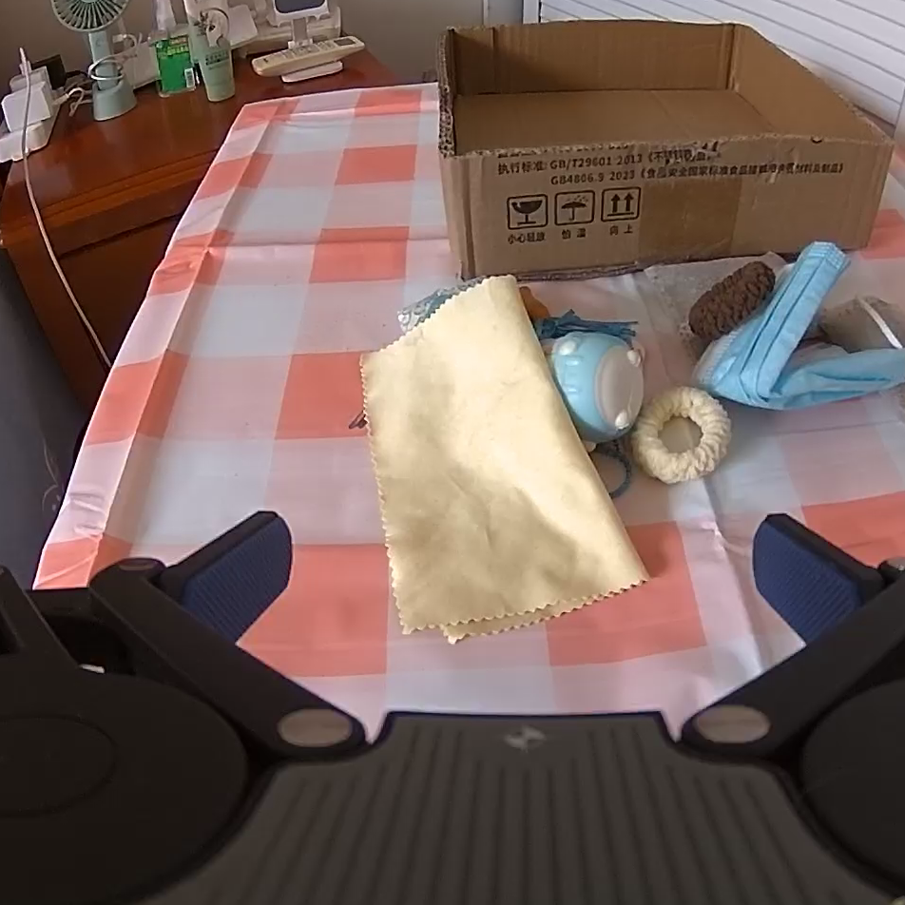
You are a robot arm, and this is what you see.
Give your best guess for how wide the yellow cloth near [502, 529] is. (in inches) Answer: 3.3
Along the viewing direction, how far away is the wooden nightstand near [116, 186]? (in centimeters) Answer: 60.7
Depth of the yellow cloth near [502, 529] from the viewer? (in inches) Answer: 10.6
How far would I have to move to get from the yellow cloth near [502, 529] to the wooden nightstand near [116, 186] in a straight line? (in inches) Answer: 22.4
